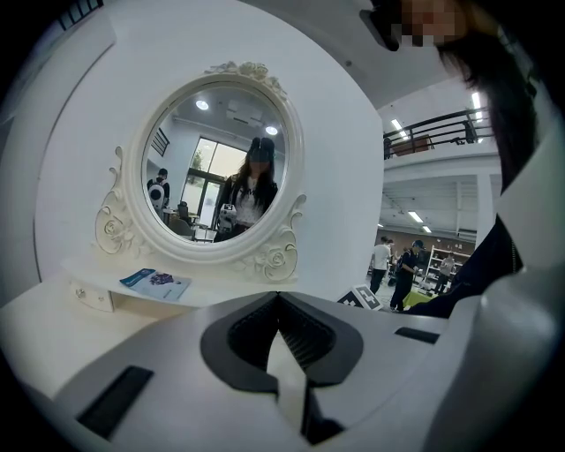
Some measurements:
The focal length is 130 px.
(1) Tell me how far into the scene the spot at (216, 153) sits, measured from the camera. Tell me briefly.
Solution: Somewhere near 358 millimetres.
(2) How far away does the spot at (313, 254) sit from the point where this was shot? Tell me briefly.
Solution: About 505 millimetres.
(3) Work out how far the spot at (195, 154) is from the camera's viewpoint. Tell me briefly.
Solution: Close to 332 millimetres.
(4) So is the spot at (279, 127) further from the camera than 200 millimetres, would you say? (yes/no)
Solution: yes
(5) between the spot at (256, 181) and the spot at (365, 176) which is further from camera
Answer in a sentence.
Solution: The spot at (365, 176) lies farther out.
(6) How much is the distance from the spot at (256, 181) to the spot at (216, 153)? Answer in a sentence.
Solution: It's about 154 millimetres.
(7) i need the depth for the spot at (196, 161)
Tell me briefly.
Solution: Roughly 337 millimetres.
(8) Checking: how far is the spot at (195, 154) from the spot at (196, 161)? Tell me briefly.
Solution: Close to 26 millimetres.
